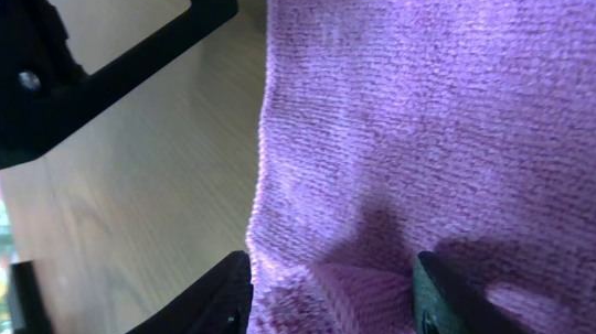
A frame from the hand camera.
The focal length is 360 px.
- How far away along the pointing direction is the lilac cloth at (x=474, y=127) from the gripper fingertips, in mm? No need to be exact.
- Approx. 10 mm.
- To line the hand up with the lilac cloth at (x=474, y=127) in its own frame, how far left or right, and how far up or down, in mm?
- Right 35 mm, up 39 mm.
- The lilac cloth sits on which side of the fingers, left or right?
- Right.
